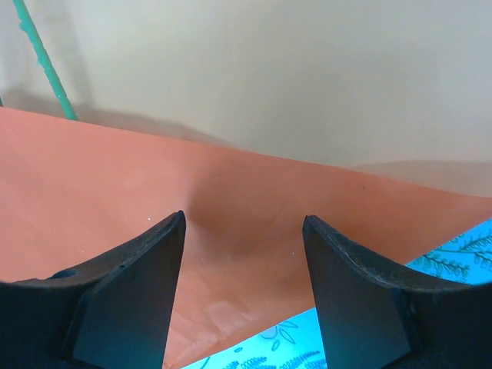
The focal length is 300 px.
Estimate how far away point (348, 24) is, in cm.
14.0
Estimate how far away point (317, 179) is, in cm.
14.6
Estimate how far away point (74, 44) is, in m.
0.173
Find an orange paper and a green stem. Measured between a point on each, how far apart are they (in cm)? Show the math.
Orange paper: pixel (84, 186), depth ~ 17.5 cm
Green stem: pixel (28, 26), depth ~ 17.9 cm
Gap in the image plane ~ 10.3 cm
Depth gap = 17.9 - 17.5 = 0.4 cm
Straight-line distance = sqrt(gap in the image plane**2 + depth gap**2) = sqrt(10.3**2 + 0.4**2) = 10.3 cm
